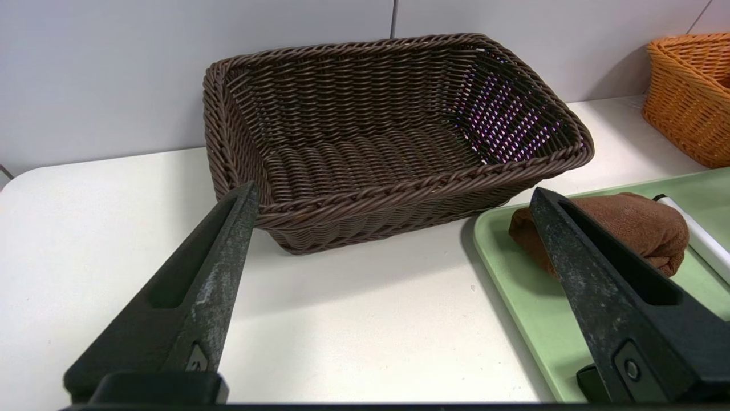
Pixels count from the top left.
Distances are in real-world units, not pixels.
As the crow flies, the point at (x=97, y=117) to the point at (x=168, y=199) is ten centimetres.
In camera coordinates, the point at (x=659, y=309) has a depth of seven centimetres.
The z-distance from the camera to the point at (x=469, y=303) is thirty centimetres.
